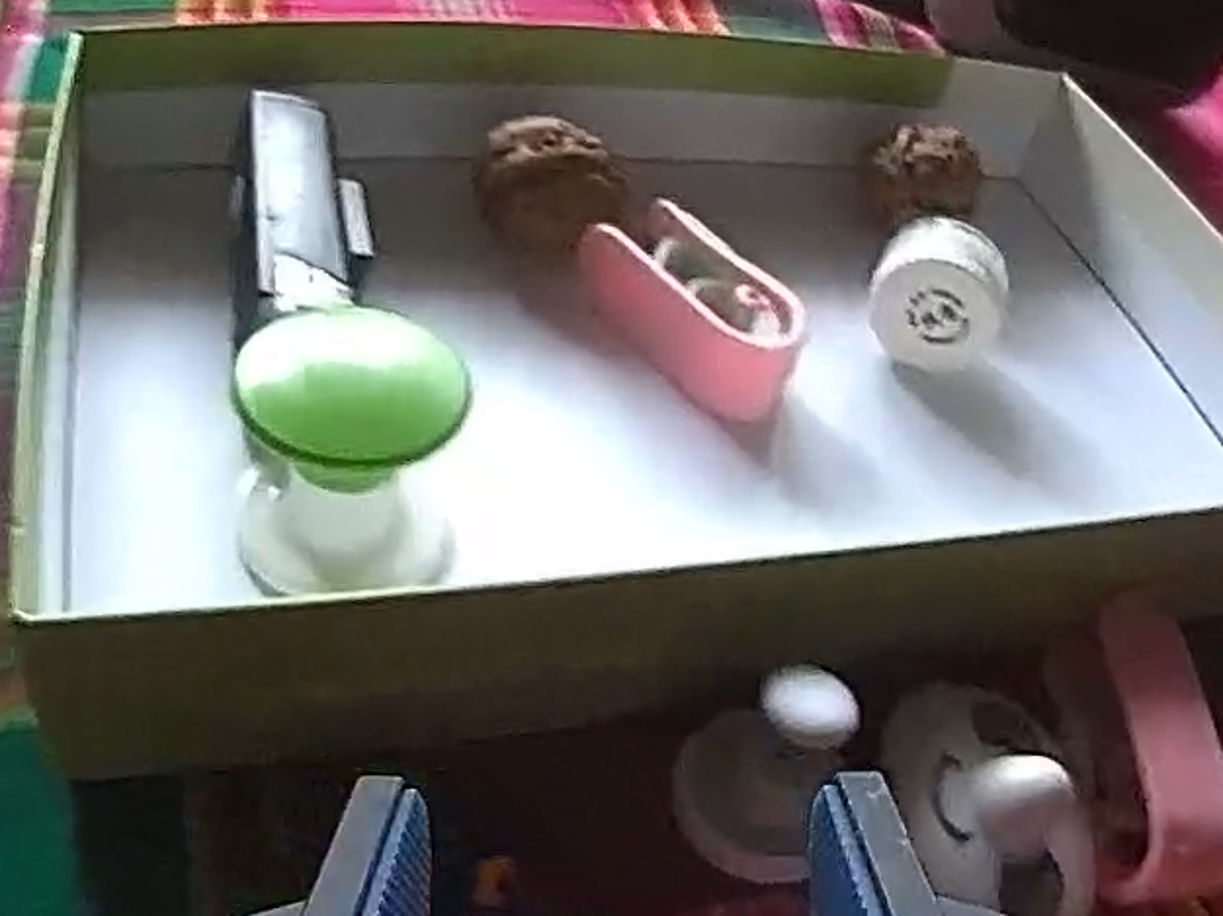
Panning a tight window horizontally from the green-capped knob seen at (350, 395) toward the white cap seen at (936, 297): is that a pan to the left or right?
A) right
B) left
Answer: A
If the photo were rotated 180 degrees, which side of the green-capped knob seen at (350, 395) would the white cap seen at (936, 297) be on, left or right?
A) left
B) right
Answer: A
